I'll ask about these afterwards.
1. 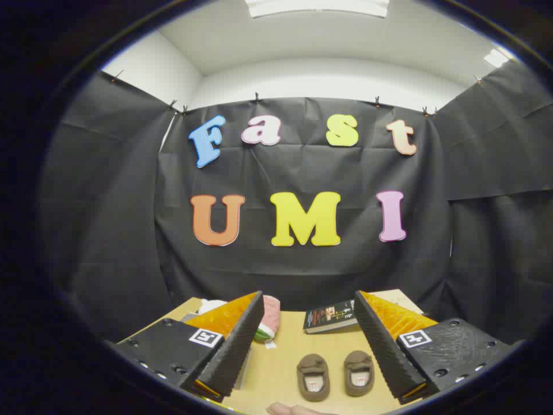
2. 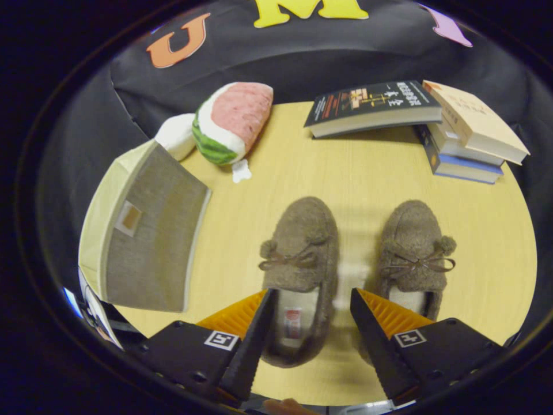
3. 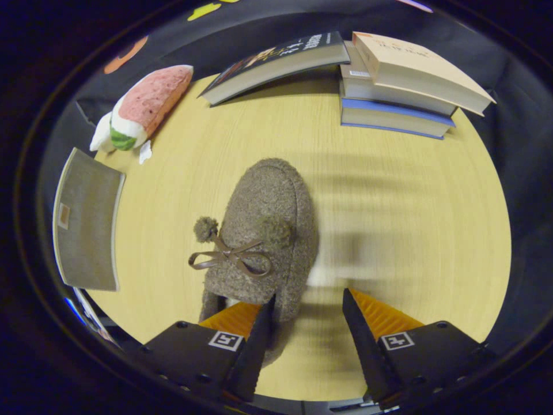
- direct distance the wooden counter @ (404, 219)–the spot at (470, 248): 0.12 metres.
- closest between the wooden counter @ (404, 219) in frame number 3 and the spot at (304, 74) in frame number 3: The wooden counter @ (404, 219) in frame number 3.
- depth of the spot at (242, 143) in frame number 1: 1.03 metres.
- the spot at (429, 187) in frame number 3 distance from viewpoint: 0.17 metres.
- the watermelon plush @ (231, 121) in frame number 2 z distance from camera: 0.31 metres.
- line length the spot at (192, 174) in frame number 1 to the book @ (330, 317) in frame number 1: 1.13 metres.
